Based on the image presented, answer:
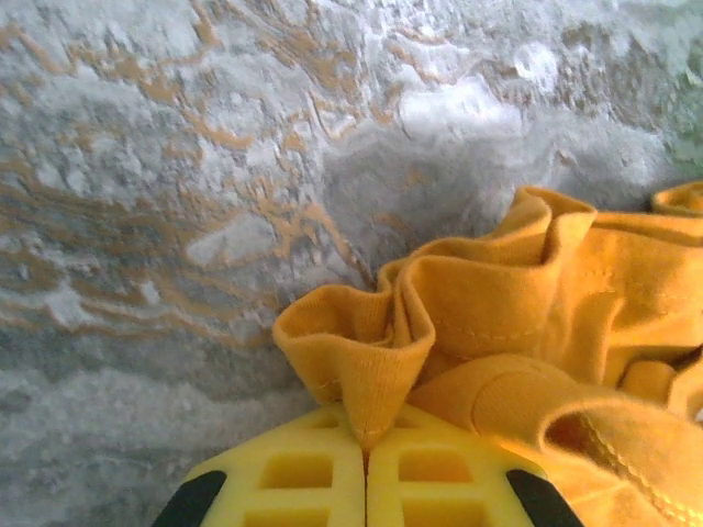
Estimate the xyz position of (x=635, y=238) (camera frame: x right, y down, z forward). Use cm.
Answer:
(7.4, -0.7, 11.4)

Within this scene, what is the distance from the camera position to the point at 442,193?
0.102 m

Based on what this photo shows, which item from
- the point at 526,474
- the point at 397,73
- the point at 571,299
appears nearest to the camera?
the point at 526,474

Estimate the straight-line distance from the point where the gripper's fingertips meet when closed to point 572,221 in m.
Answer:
0.067

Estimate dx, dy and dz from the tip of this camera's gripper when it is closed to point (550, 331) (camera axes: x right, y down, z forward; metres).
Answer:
(0.049, -0.018, 0.017)

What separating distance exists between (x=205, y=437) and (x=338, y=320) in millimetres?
33

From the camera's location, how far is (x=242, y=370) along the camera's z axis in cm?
8.3

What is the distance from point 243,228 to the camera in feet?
0.264

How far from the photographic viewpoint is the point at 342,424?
0.255 ft

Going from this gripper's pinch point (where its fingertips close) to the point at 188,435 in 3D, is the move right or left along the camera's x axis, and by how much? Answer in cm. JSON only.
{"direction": "left", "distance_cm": 3.2}

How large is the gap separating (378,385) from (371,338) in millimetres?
19

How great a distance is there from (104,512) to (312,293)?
52mm

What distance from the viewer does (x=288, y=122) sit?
0.083 meters

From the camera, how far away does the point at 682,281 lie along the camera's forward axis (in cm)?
11.3

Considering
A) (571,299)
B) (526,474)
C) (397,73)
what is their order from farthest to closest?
(571,299) > (397,73) > (526,474)

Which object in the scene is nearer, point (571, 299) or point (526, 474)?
point (526, 474)

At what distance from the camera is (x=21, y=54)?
0.205 feet

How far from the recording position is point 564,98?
12.0 centimetres

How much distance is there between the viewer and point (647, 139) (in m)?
0.142

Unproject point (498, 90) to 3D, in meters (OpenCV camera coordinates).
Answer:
(0.036, -0.044, 0.108)

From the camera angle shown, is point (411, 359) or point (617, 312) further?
point (617, 312)

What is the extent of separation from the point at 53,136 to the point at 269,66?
3.8cm

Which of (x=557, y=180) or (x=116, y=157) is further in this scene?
(x=557, y=180)

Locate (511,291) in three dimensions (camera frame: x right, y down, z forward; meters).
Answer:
(0.031, 0.005, 0.086)

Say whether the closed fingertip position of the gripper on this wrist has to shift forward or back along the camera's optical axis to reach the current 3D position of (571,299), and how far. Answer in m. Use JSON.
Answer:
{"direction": "forward", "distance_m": 0.024}

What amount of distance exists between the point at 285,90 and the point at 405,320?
49 mm

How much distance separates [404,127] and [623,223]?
0.227 feet
